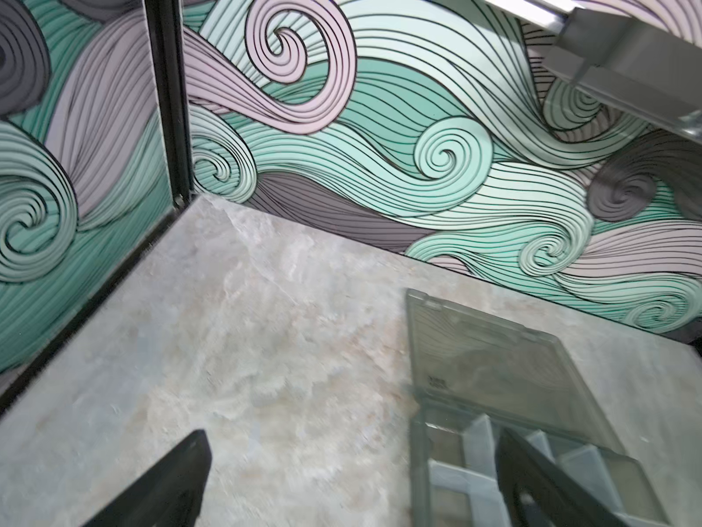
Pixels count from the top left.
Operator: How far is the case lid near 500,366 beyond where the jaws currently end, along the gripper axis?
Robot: roughly 0.287 m
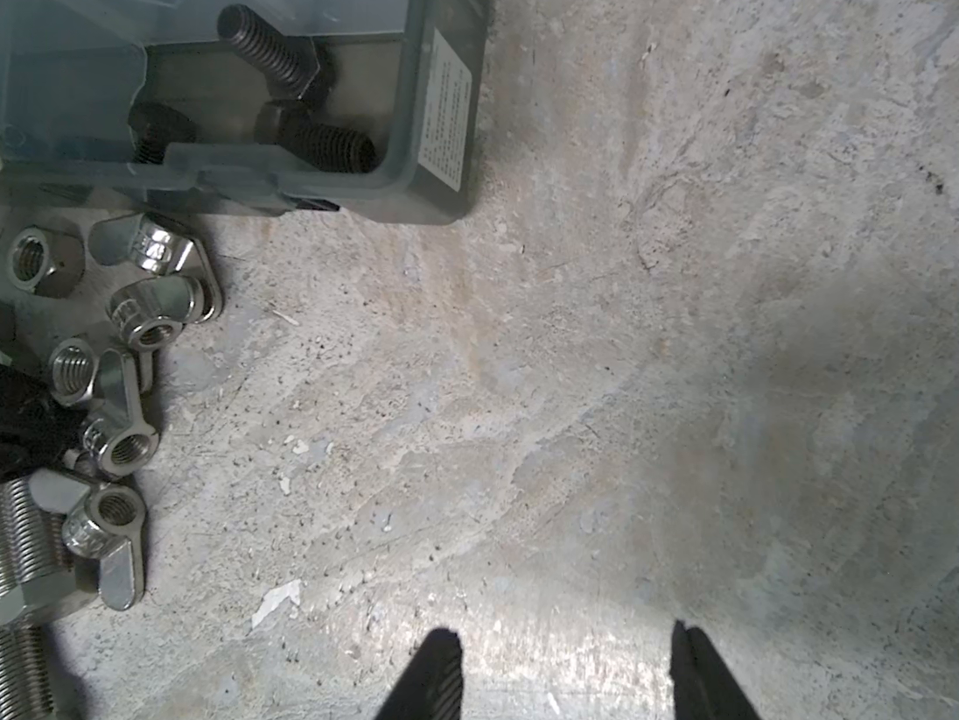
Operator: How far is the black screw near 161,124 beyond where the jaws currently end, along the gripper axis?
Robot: roughly 0.151 m
